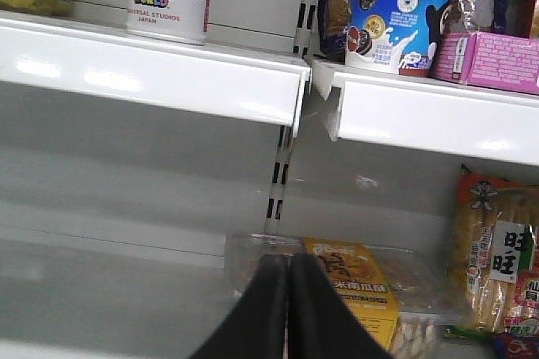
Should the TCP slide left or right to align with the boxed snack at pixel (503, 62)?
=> right
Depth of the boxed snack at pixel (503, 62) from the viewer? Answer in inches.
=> about 13 inches
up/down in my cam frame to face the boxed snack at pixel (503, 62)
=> up
